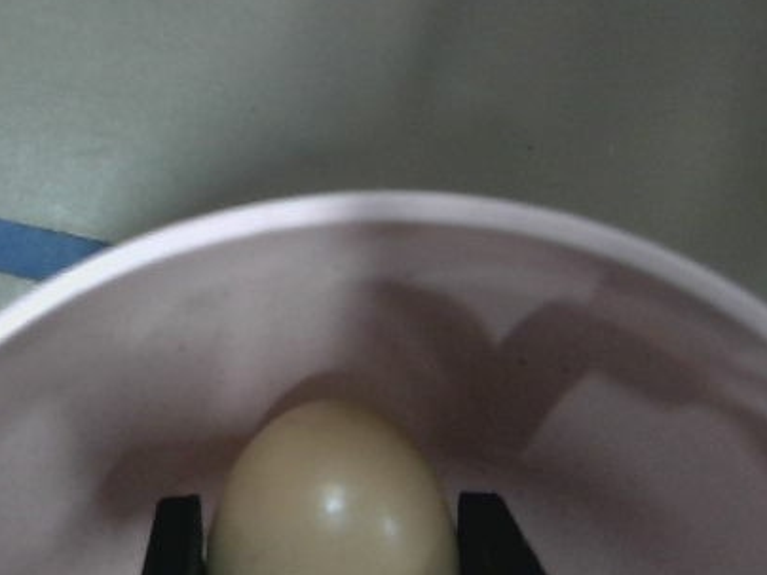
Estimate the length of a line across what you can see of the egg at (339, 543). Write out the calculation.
Real size: about 4.1 cm
Opposite edges: (207, 543), (454, 543)
Size in the image = 454 - 207 = 247 px
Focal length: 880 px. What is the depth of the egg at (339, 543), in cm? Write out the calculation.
Depth = focal length * real size / size in the image = 880 * 4.1 / 247 = 14.6 cm
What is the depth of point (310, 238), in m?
0.131
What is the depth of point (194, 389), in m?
0.159
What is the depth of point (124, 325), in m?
0.140
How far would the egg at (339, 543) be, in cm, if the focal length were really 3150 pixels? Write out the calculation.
Depth = focal length * real size / size in the image = 3150 * 4.1 / 247 = 52.3 cm
